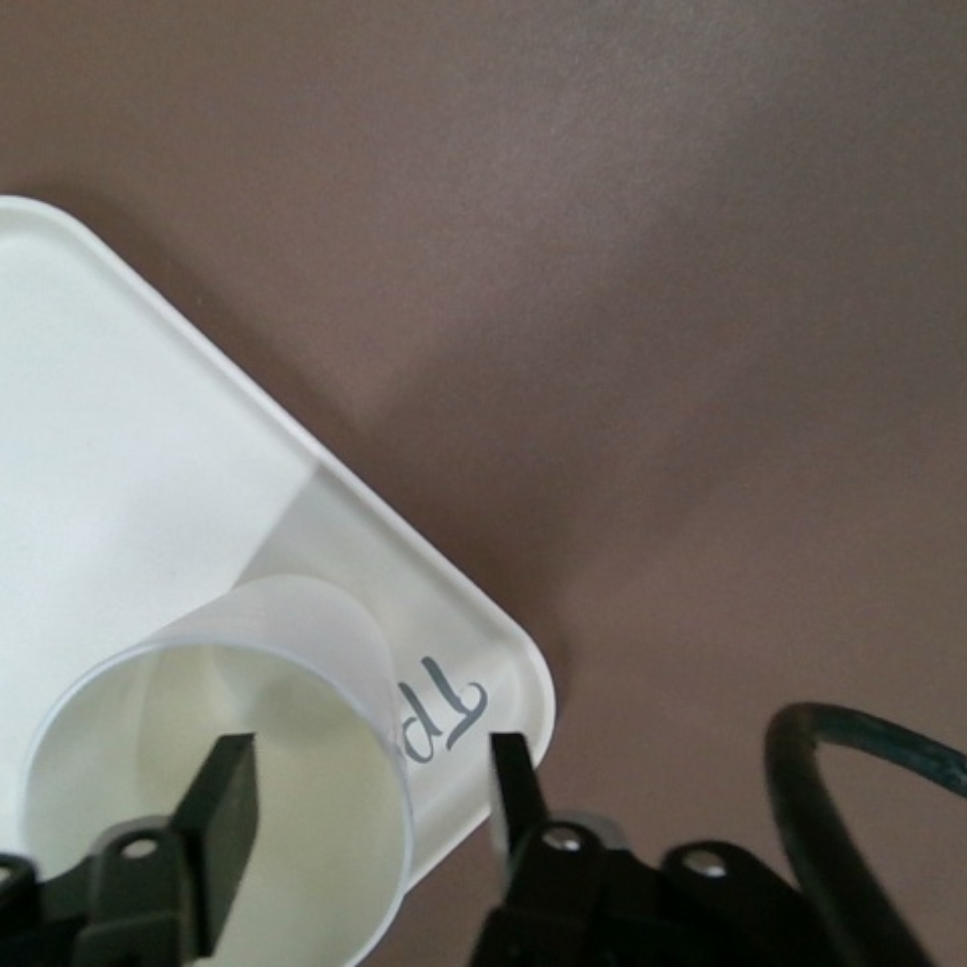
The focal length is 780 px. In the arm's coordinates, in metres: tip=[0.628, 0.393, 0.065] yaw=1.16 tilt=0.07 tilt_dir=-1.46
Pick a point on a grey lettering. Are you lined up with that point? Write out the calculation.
Grey lettering: pixel (430, 706)
Where the gripper would land: (392, 674)
Gap right in the picture ≈ 0.009 m
Gap up in the picture ≈ -0.016 m
Picture right, in the arm's axes = (cos(yaw), sin(yaw)) = (cos(1.16), sin(1.16)) = (0.399, 0.917)
Picture up, in the arm's axes = (-sin(yaw), cos(yaw)) = (-0.917, 0.399)
Move = gap right × picture right + gap up × picture up = 0.009 × (0.399, 0.917) + (-0.016) × (-0.917, 0.399) = (0.018, 0.002) m
New position = tip + move = (0.628, 0.393) + (0.018, 0.002) = (0.646, 0.395) m
Distance to move = √(0.018² + 0.002²) = 0.018 m
Lined up (within 0.02 m)? 0.018 < 0.02, so yes
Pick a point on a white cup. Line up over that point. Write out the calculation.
White cup: pixel (317, 792)
Where the gripper would land: (392, 674)
Gap right in the picture ≈ -0.020 m
Gap up in the picture ≈ -0.031 m
Picture right, in the arm's axes = (cos(yaw), sin(yaw)) = (cos(1.16), sin(1.16)) = (0.399, 0.917)
Picture up, in the arm's axes = (-sin(yaw), cos(yaw)) = (-0.917, 0.399)
Move = gap right × picture right + gap up × picture up = -0.020 × (0.399, 0.917) + (-0.031) × (-0.917, 0.399) = (0.020, -0.031) m
New position = tip + move = (0.628, 0.393) + (0.020, -0.031) = (0.648, 0.362) m
Distance to move = √(0.020² + (-0.031)²) = 0.037 m
Lined up already (within 0.02 m)? 0.037 ≥ 0.02, so no
